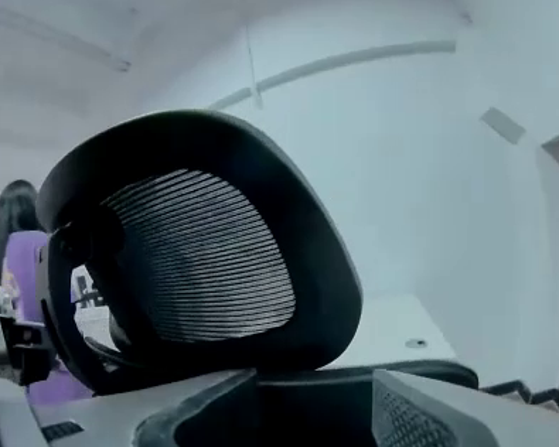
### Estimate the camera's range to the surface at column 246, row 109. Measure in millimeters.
About 1383 mm.

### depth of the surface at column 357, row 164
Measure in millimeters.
I'd say 1087 mm.

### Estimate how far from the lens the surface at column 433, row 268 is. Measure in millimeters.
898 mm, roughly.

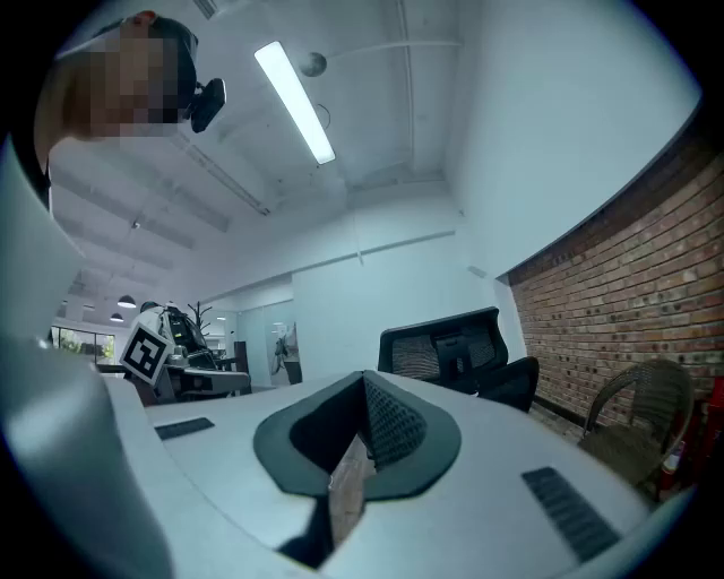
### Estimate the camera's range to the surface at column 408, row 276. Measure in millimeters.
About 1976 mm.

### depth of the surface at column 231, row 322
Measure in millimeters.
I'd say 4344 mm.

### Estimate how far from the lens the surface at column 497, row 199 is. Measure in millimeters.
1231 mm, roughly.

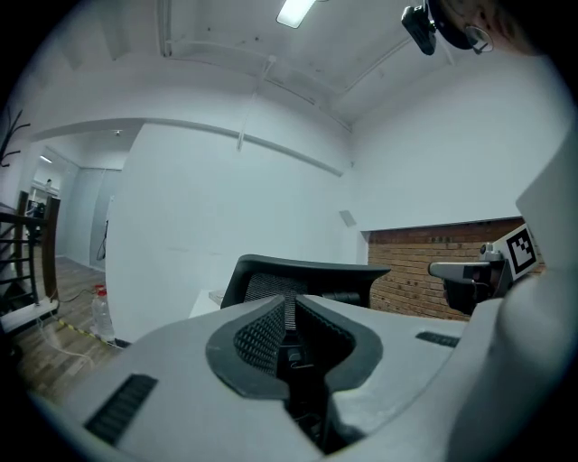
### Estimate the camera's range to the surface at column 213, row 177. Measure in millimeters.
About 1019 mm.

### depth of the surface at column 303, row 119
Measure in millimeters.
I'd say 1403 mm.

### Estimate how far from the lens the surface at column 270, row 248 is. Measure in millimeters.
1198 mm, roughly.

